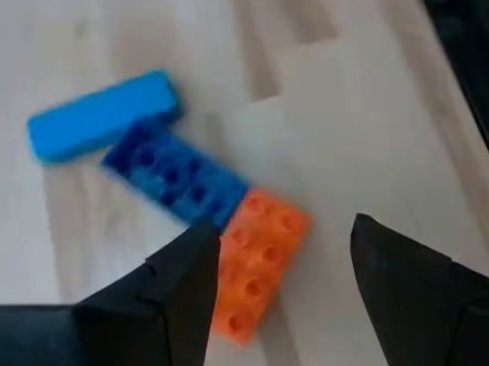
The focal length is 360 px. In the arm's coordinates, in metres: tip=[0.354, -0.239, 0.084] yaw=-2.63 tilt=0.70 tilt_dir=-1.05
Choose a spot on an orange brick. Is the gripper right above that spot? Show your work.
Orange brick: at (259, 263)
Going straight down, the gripper lands at: (275, 255)
Error right in the image ≈ -0.008 m
Error up in the image ≈ -0.004 m
Image right, in the arm's axes = (cos(yaw), sin(yaw)) = (cos(-2.63), sin(-2.63)) = (-0.872, -0.490)
Image up, in the arm's axes = (-sin(yaw), cos(yaw)) = (0.490, -0.872)
Move = error right · image right + error up · image up = -0.008 · (-0.872, -0.490) + (-0.004) · (0.490, -0.872) = (0.005, 0.007) m
Goal = tip + move = (0.354, -0.239) + (0.005, 0.007) = (0.359, -0.232) m
Distance to move = √(0.005² + 0.007²) = 0.009 m
Lined up (within 0.02 m)? 0.009 < 0.02, so yes
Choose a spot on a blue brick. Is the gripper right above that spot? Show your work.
Blue brick: at (177, 177)
Going straight down, the gripper lands at: (275, 255)
Error right in the image ≈ -0.045 m
Error up in the image ≈ 0.034 m
Image right, in the arm's axes = (cos(yaw), sin(yaw)) = (cos(-2.63), sin(-2.63)) = (-0.872, -0.490)
Image up, in the arm's axes = (-sin(yaw), cos(yaw)) = (0.490, -0.872)
Move = error right · image right + error up · image up = -0.045 · (-0.872, -0.490) + 0.034 · (0.490, -0.872) = (0.056, -0.008) m
Goal = tip + move = (0.354, -0.239) + (0.056, -0.008) = (0.410, -0.247) m
Distance to move = √(0.056² + (-0.008)²) = 0.057 m
Lined up (within 0.02 m)? 0.057 ≥ 0.02, so no
